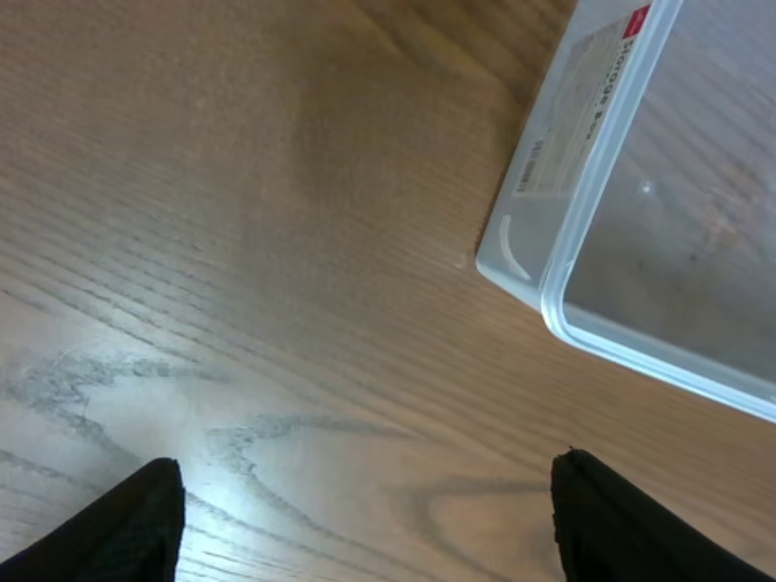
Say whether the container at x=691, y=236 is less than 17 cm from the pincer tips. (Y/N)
N

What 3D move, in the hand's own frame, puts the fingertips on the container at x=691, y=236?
18.6 cm right, 3.8 cm down, 23.3 cm forward

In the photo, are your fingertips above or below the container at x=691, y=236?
below

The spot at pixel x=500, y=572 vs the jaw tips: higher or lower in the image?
lower

